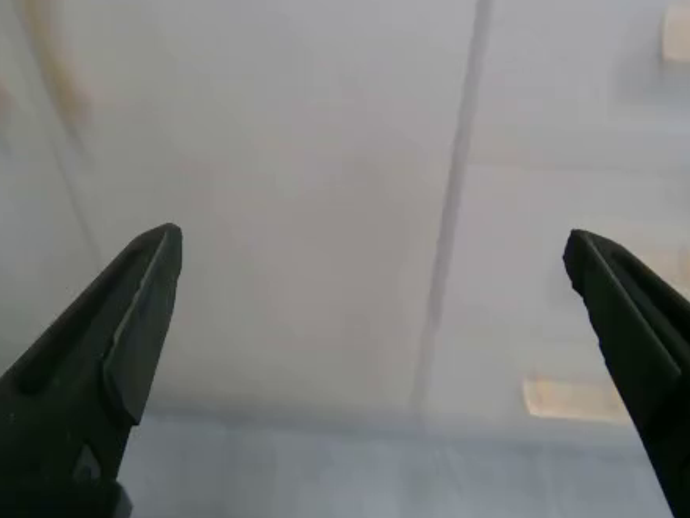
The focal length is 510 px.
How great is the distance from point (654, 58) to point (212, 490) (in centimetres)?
72.4

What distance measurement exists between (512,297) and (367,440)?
31.6 centimetres

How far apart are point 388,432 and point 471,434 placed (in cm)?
12.4

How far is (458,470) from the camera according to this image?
0.744 metres

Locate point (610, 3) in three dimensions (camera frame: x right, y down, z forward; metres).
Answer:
(0.208, -0.200, 0.400)

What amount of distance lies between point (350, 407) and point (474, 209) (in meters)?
0.399

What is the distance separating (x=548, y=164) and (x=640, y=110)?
88 mm

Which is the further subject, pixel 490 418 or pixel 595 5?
pixel 490 418

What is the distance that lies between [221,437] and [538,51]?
657 millimetres

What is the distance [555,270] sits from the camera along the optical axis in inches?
23.04

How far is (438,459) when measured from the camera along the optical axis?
0.752 metres

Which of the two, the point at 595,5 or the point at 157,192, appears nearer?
the point at 595,5

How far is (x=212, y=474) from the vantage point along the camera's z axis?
2.401 feet

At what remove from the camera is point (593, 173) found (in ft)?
1.646

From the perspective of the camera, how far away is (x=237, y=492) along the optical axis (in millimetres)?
717

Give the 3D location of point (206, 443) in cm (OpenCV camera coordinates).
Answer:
(-20.7, 27.5, 76.4)

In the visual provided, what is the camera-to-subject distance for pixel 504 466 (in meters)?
0.748

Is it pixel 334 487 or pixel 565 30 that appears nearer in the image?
pixel 565 30

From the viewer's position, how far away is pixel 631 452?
2.485ft

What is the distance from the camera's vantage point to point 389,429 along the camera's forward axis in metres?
0.779

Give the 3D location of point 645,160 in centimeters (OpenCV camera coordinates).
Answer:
(28.8, -9.4, 49.3)

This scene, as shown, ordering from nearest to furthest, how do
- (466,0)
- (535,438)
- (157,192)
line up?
(466,0) → (157,192) → (535,438)

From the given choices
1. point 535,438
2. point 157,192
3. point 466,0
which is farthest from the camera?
point 535,438
